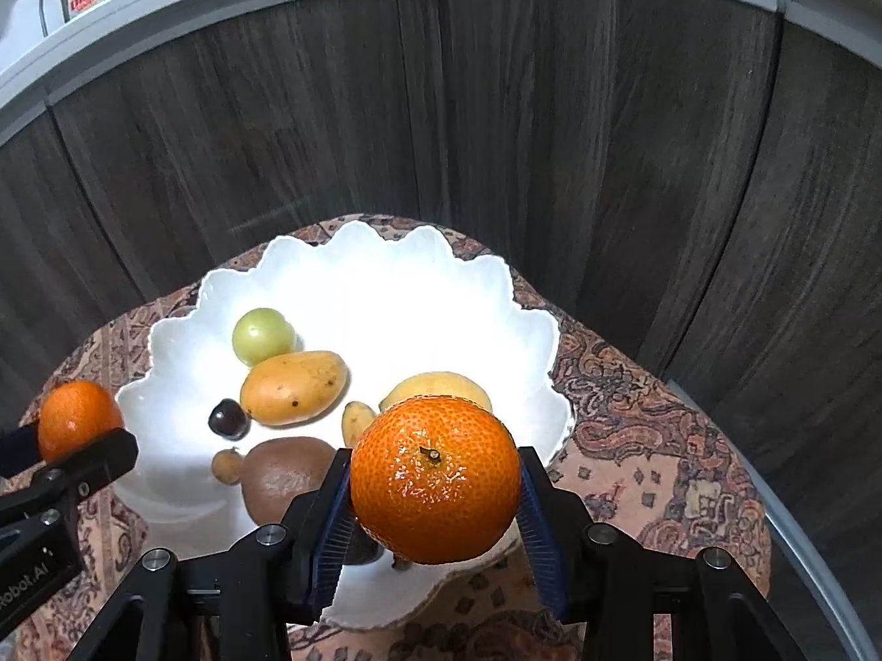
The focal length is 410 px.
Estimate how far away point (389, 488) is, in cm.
8.8
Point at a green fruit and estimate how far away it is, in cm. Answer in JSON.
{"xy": [263, 333], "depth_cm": 26.5}
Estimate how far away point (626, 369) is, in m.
0.28
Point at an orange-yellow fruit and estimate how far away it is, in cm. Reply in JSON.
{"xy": [434, 480], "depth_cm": 8.7}
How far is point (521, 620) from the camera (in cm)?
17.6
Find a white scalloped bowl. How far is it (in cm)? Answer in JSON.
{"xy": [401, 310], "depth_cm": 29.6}
